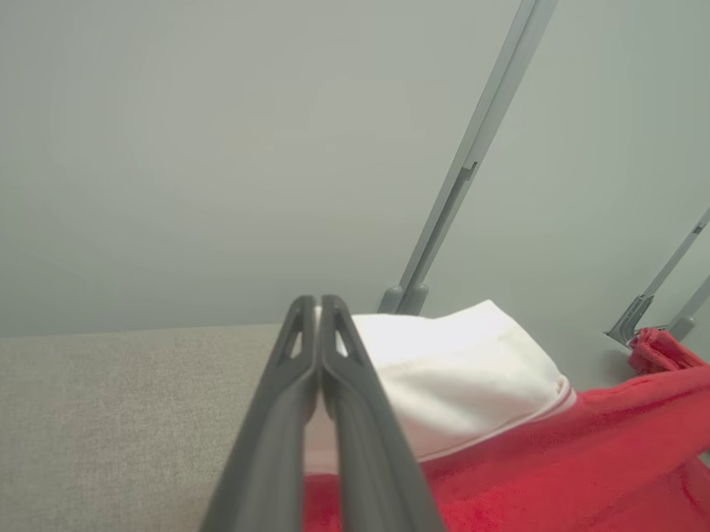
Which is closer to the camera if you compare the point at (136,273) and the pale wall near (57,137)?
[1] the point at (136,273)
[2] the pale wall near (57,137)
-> [2] the pale wall near (57,137)
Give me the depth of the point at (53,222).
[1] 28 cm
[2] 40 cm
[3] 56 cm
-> [2] 40 cm
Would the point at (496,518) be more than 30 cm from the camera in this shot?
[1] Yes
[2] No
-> [2] No
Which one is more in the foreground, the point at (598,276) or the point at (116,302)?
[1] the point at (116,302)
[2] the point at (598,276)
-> [1] the point at (116,302)
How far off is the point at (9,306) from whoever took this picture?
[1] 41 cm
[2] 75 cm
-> [1] 41 cm
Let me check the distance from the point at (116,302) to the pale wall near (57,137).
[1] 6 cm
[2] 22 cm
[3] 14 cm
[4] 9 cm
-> [2] 22 cm
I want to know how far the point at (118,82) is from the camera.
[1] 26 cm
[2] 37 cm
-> [2] 37 cm
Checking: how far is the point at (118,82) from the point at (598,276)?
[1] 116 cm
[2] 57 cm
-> [1] 116 cm
